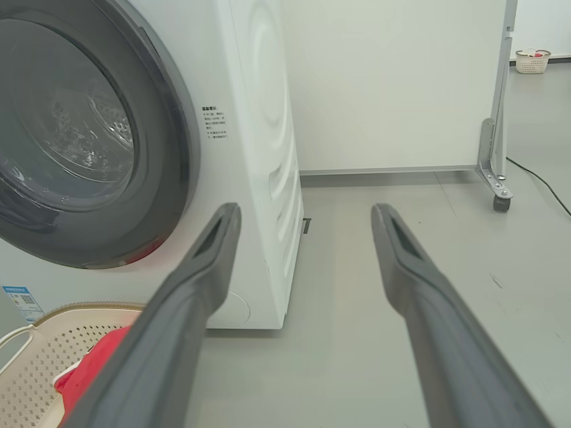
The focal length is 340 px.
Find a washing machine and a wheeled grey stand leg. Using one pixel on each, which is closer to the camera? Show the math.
Washing machine: at (82, 52), depth ≈ 39.9 cm
Wheeled grey stand leg: at (488, 127), depth ≈ 92.3 cm
Compare the depths: 39.9 < 92.3
Answer: washing machine
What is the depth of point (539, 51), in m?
2.21
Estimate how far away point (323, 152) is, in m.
1.06
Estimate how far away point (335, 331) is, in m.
0.62
